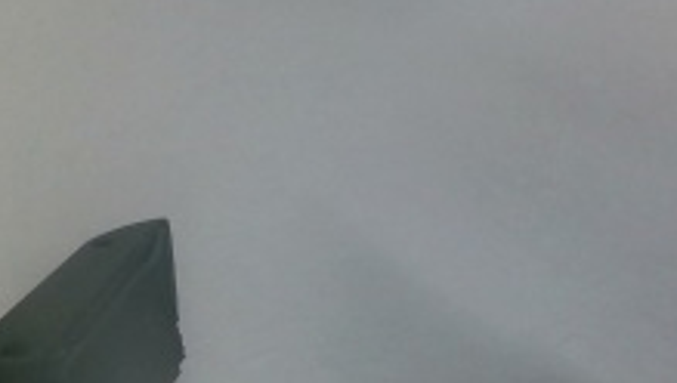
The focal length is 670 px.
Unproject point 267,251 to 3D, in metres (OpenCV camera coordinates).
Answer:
(-0.016, 0.014, 0.158)

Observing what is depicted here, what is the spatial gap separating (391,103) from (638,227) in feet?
0.225

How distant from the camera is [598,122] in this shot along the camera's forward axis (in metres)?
0.163

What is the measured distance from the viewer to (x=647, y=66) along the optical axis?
0.170 m

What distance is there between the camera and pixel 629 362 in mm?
129

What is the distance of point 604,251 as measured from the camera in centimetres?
14.4

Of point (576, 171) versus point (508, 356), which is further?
point (576, 171)

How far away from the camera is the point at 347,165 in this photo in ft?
0.551

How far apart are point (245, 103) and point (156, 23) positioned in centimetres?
4.8

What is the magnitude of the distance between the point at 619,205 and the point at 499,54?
0.055 m

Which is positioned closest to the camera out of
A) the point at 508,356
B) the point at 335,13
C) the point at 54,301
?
the point at 54,301

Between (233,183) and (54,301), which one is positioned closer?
(54,301)

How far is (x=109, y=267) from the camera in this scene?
0.272ft

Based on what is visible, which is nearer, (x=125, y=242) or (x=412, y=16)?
(x=125, y=242)

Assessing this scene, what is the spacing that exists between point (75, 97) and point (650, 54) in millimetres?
159

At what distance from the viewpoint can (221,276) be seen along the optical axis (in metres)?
0.156

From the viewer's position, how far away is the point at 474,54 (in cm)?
18.2

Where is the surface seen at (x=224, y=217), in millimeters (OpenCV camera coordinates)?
(-28, 6, 165)

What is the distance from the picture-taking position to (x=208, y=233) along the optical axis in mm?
164

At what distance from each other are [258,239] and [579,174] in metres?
0.077

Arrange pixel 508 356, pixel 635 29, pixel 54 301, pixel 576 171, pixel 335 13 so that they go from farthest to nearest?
pixel 335 13 > pixel 635 29 > pixel 576 171 > pixel 508 356 > pixel 54 301

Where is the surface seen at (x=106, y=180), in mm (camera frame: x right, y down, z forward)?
(-60, -3, 178)

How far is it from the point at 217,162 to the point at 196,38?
0.048 m
